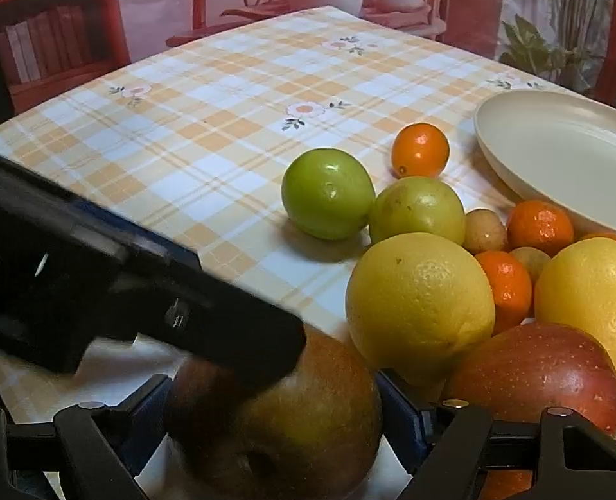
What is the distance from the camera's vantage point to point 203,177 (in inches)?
11.76

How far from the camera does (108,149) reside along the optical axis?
0.333 m

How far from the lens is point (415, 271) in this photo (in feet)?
0.527

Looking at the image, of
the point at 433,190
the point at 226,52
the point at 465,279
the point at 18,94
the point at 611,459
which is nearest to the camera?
the point at 611,459

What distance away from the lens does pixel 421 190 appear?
211mm

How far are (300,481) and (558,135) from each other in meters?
0.339

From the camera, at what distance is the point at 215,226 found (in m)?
0.261

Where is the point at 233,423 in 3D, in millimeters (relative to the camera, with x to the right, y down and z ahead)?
(-17, 40, 105)

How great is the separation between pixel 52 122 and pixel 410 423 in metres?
0.405

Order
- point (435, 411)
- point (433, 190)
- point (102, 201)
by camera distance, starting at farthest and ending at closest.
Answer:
point (102, 201)
point (433, 190)
point (435, 411)

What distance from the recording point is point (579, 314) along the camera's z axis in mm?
162

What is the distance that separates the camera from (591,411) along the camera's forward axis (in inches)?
4.26

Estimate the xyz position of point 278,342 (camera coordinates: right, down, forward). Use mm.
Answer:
(-7, 21, 106)

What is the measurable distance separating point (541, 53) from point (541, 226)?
2.529ft

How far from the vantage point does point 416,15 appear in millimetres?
726

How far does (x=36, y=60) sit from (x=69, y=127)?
0.374 metres

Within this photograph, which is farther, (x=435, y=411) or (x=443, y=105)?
(x=443, y=105)

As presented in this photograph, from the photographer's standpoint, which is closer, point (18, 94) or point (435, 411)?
point (435, 411)

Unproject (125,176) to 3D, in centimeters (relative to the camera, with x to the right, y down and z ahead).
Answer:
(-12.2, -5.1, 30.4)

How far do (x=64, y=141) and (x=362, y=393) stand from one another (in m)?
0.339

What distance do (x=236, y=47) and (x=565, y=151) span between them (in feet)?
1.182

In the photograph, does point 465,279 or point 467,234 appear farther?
point 467,234

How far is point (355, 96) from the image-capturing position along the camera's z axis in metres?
0.392
